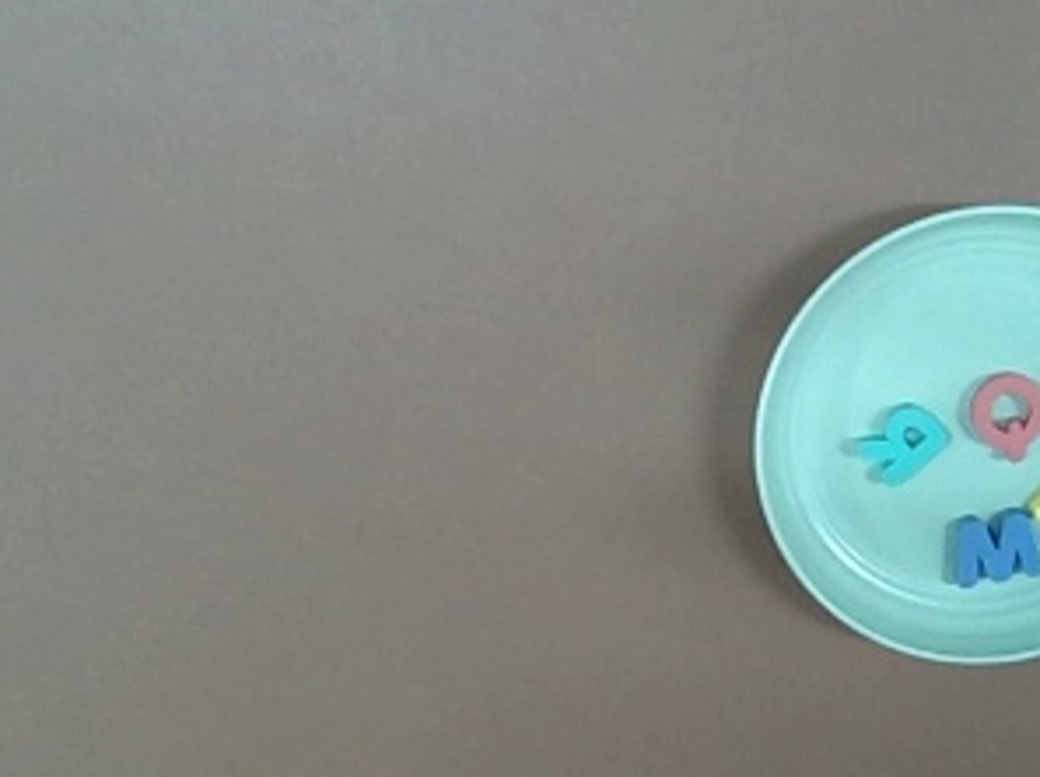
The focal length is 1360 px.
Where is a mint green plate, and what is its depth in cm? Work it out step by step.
Position in the image: (971, 295)
Edges: (992, 208), (992, 663)
Size in the image = 663 - 208 = 455 px
Real size ≈ 19.9 cm
Depth = focal length * real size / size in the image = 1360 * 19.9 / 455 = 59.5 cm
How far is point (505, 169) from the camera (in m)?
0.571
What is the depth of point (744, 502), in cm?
60.6
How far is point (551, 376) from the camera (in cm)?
59.2
